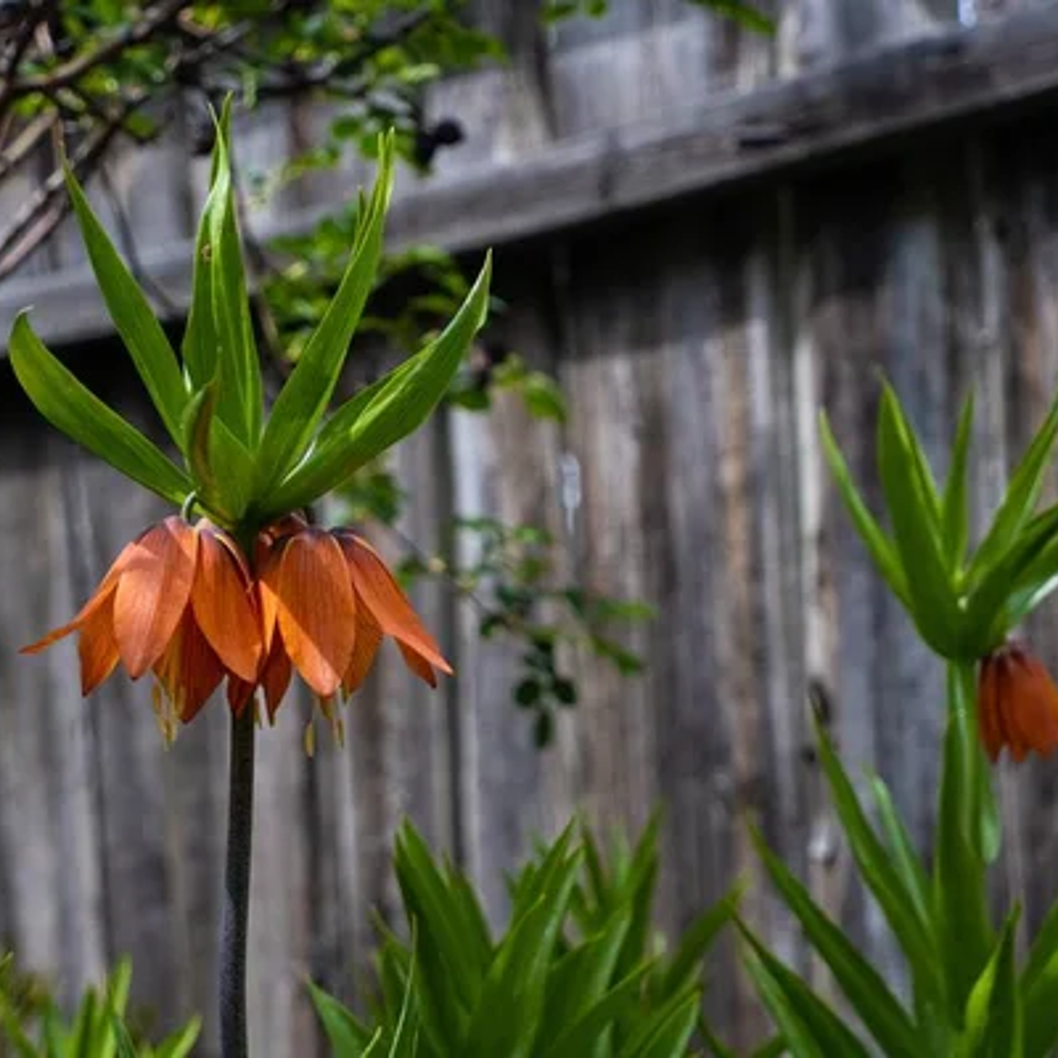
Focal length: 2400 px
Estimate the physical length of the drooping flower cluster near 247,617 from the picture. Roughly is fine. Around 14 cm.
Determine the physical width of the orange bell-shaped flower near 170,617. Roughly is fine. Around 6 cm.
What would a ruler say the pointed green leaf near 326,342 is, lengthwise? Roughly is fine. Around 14 cm.
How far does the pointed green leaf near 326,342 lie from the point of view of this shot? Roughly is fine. Around 88 cm.
